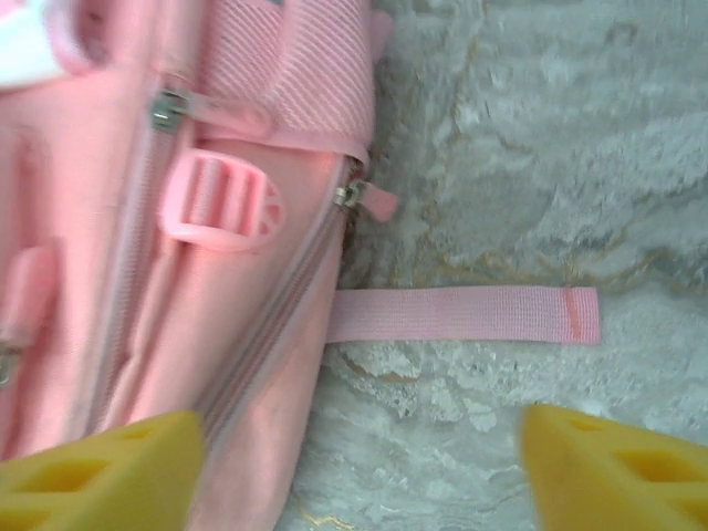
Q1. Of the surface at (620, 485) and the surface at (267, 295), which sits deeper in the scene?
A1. surface at (267, 295)

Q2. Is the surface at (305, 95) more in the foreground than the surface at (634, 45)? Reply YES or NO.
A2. YES

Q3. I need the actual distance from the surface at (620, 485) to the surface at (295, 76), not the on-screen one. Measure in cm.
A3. 16.1

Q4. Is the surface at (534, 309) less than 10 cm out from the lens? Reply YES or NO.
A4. NO

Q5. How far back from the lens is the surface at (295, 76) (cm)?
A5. 16.7

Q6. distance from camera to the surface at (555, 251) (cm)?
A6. 20.5

